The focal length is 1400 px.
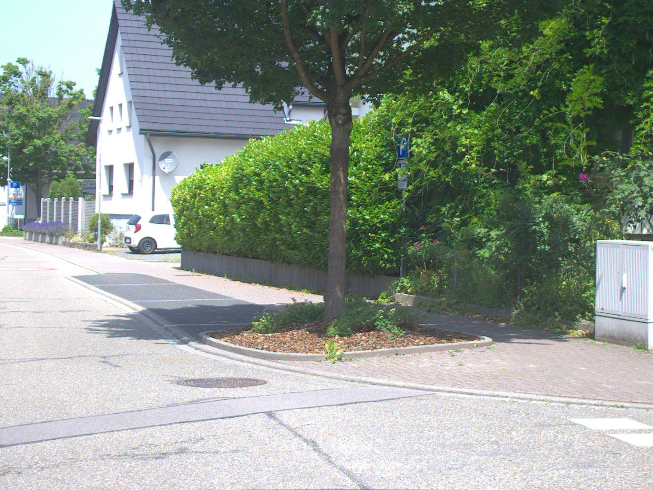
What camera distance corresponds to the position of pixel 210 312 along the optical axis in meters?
20.3

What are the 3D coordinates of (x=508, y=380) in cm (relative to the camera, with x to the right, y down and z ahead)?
(166, 123, 1277)

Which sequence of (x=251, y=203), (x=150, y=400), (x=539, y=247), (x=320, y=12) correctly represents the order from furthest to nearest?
(x=251, y=203) > (x=539, y=247) > (x=320, y=12) > (x=150, y=400)

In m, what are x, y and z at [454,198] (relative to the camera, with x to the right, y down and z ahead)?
(2.05, -0.73, 22.35)

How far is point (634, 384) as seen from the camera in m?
12.7

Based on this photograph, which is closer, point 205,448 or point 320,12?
point 205,448

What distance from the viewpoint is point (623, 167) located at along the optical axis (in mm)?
17394

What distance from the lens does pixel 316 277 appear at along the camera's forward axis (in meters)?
28.2

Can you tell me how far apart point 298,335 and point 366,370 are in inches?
84.9

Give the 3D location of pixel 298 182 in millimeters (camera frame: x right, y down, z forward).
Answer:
(-537, -1170, 26509)

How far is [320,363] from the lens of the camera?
13.8 metres

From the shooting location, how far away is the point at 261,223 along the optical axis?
1157 inches

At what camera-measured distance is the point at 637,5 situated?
20.0m

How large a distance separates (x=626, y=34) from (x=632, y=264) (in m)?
5.65

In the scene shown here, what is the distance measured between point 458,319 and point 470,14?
413 cm

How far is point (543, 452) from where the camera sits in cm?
912

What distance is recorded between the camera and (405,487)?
7.77 meters

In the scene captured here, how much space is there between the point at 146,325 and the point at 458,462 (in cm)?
1021

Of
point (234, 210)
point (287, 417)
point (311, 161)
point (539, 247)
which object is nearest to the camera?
point (287, 417)

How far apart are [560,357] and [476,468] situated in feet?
20.5

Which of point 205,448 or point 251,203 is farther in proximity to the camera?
point 251,203

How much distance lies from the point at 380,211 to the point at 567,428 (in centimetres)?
1329
